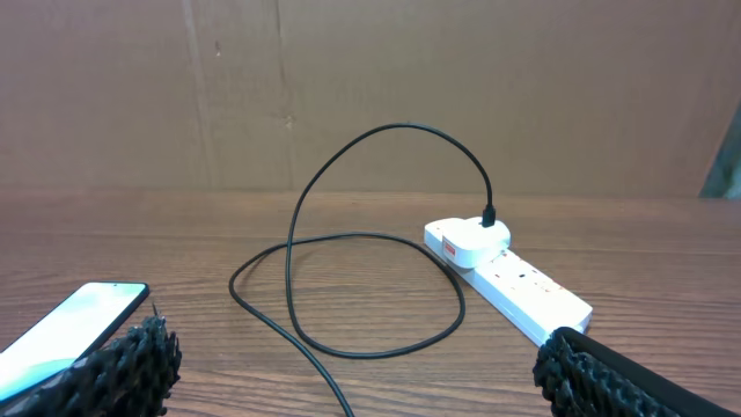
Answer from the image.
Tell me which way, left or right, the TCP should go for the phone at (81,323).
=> left
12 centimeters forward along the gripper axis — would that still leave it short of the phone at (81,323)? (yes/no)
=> yes
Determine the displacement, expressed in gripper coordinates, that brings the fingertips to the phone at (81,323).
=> 27.0 centimeters to the left, then 17.4 centimeters down, then 19.9 centimeters forward
